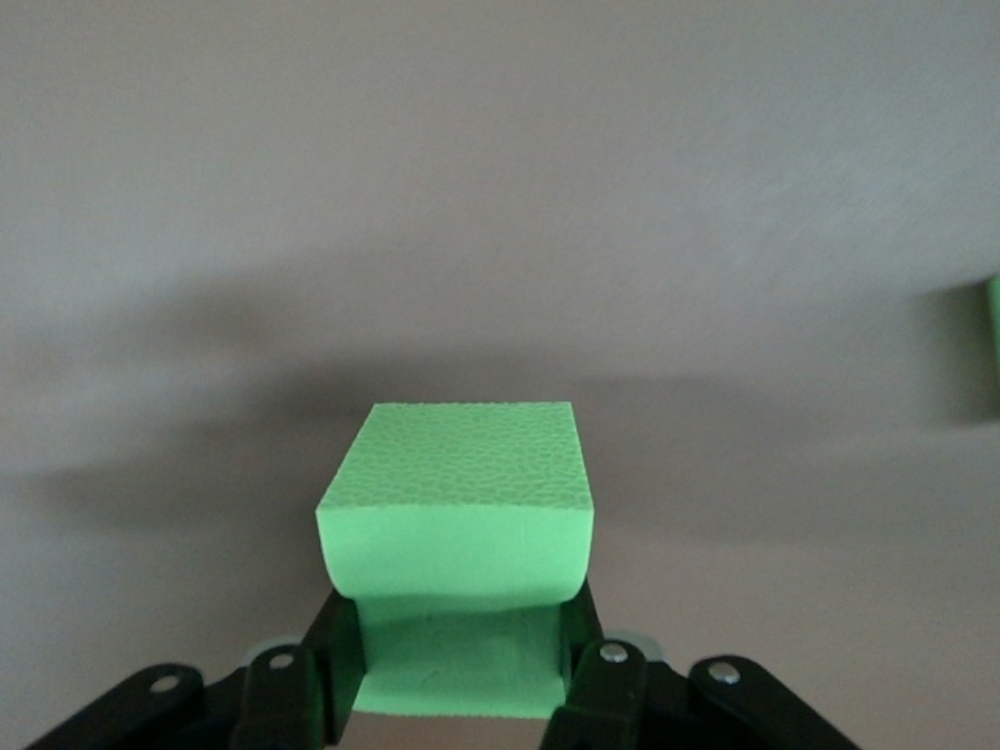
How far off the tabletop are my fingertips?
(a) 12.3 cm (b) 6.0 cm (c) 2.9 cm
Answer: a
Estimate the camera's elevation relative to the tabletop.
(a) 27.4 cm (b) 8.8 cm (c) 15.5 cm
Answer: a
